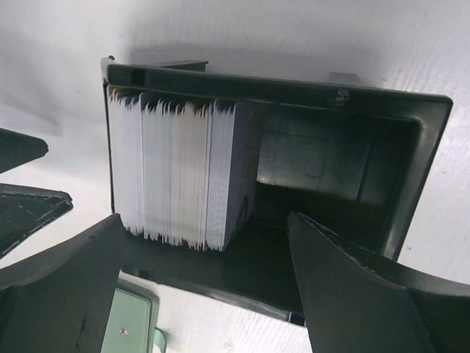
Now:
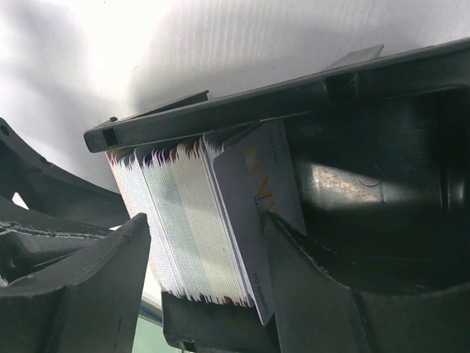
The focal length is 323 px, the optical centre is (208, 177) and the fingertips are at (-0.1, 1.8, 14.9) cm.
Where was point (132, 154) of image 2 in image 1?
[137, 97]
